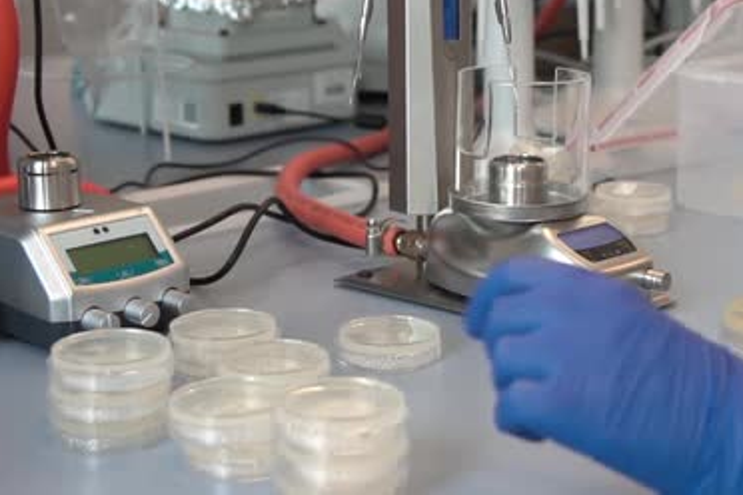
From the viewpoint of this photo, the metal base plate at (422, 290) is 4.6 feet away.
